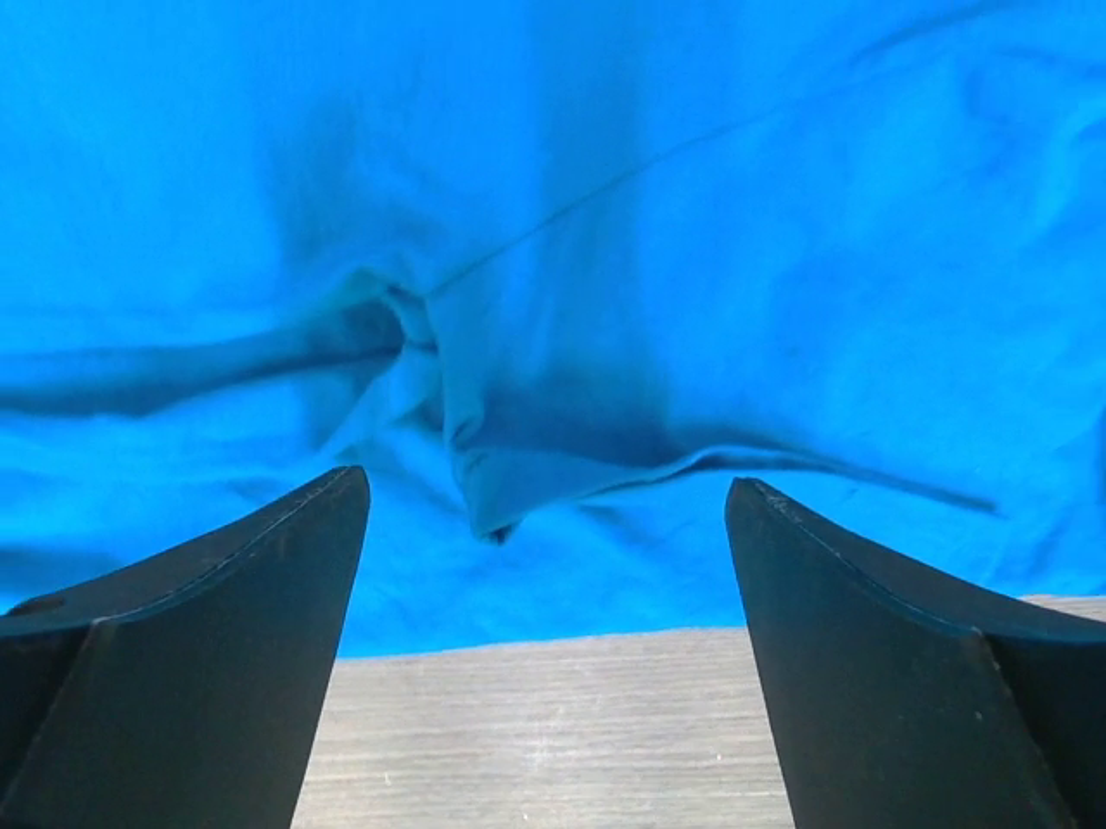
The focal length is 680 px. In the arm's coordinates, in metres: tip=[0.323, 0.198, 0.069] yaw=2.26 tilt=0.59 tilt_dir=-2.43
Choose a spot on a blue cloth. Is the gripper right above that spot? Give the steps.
Blue cloth: at (562, 266)
Going straight down, the gripper lands at: (548, 432)
Offset right in the picture ≈ 0.003 m
Offset up in the picture ≈ 0.046 m
Picture right, in the arm's axes = (cos(yaw), sin(yaw)) = (cos(2.26), sin(2.26)) = (-0.636, 0.772)
Picture up, in the arm's axes = (-sin(yaw), cos(yaw)) = (-0.772, -0.636)
Move = offset right × picture right + offset up × picture up = 0.003 × (-0.636, 0.772) + 0.046 × (-0.772, -0.636) = (-0.037, -0.027) m
Goal = tip + move = (0.323, 0.198) + (-0.037, -0.027) = (0.286, 0.171) m
Length of the move = √((-0.037)² + (-0.027)²) = 0.046 m
Lined up (within 0.02 m)? 0.046 ≥ 0.02, so no
